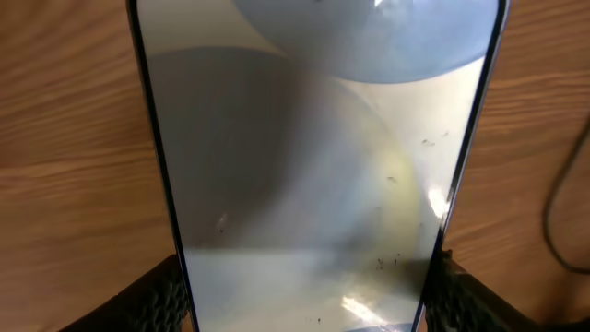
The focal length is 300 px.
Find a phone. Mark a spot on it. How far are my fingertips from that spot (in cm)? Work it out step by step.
Where the fingertips would meet: pixel (292, 272), depth ≈ 9.5 cm
Phone: pixel (313, 157), depth ≈ 7.2 cm
Forward = object depth − fingertip depth = 7.2 − 9.5 = -2.3 cm
Right of the fingertips ≈ 0.5 cm
Down from the fingertips ≈ -3.6 cm
Total distance = √(forward² + right² + down²) = √((-2.3)² + 0.5² + (-3.6)²) = 4.3 cm
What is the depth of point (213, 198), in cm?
7.6
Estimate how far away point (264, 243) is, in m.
0.084
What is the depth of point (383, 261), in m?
0.087
